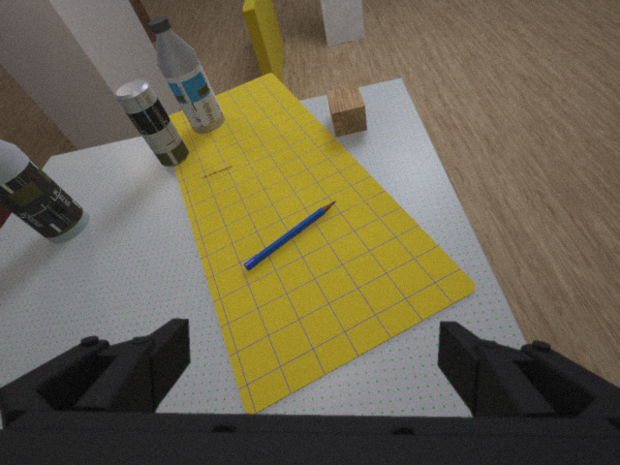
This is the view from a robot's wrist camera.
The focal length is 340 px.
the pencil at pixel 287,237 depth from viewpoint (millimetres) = 423
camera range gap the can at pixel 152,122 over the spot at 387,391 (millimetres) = 221
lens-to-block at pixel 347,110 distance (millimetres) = 515
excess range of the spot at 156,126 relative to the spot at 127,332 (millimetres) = 132
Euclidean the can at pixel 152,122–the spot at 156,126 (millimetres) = 8
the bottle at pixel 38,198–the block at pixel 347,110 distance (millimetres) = 458
